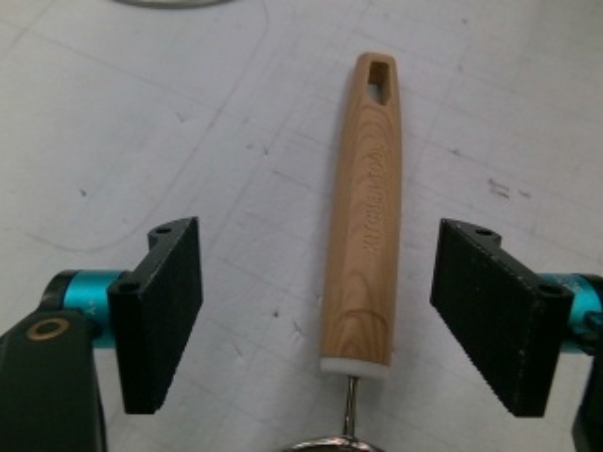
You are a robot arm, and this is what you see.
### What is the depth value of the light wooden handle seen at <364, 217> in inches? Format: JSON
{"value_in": 5.2}

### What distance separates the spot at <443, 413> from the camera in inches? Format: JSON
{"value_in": 5.1}

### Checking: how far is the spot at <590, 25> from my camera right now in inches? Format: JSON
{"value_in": 7.5}

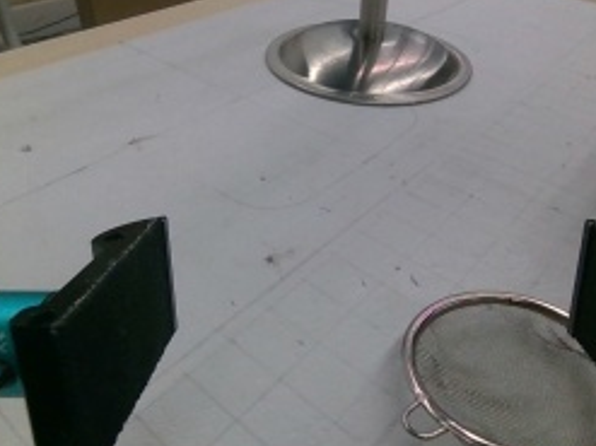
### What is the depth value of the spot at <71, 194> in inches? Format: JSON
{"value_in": 9.9}

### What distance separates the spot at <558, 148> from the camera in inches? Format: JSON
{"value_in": 11.6}

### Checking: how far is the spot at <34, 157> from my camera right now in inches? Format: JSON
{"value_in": 10.8}

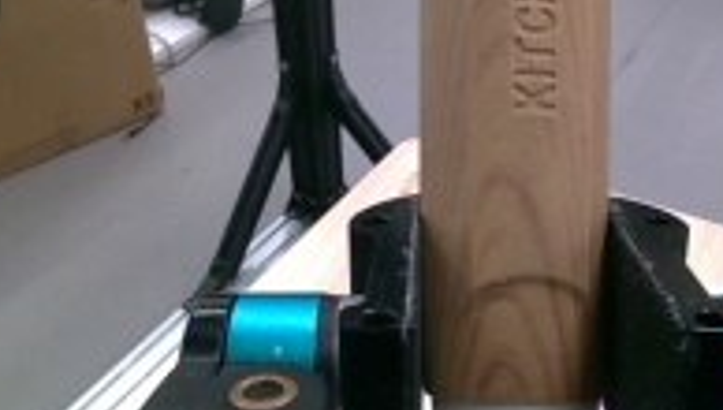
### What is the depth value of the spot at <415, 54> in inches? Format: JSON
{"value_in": 92.1}

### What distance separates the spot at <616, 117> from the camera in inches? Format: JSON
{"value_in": 78.9}

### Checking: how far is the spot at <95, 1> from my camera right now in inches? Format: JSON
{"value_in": 70.7}

